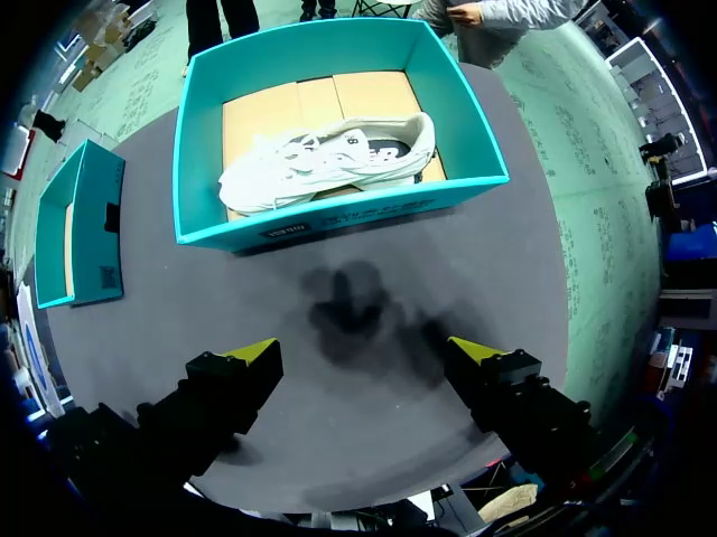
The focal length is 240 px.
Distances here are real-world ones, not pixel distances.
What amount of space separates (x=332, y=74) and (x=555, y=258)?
585 millimetres

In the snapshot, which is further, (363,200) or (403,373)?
(403,373)

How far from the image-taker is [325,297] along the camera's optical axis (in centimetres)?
33.6

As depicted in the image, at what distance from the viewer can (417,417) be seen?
0.34 metres

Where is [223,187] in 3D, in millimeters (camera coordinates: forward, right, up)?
(261, -182, 92)

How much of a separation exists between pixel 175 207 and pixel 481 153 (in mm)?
357

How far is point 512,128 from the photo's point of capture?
0.39m

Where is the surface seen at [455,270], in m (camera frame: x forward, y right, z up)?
(0.361, 0.147, -0.020)

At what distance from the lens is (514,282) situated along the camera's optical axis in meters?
0.38

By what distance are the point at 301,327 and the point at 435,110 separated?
0.40 m

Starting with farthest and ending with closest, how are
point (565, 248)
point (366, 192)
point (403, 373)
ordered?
point (565, 248), point (403, 373), point (366, 192)

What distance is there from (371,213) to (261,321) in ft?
0.73

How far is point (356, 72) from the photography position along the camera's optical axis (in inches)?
13.47

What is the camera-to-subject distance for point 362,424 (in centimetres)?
33.2

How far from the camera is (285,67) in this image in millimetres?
285

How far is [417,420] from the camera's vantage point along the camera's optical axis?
34.3 centimetres

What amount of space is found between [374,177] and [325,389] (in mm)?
316

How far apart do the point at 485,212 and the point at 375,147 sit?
0.727 feet

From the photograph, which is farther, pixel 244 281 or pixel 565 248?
pixel 565 248

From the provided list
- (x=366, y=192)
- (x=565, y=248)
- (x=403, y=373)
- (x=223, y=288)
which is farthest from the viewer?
(x=565, y=248)

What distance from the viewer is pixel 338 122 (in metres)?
0.25

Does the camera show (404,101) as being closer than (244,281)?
No

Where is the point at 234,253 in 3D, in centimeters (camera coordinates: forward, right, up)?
(32.2, -19.5, 0.7)
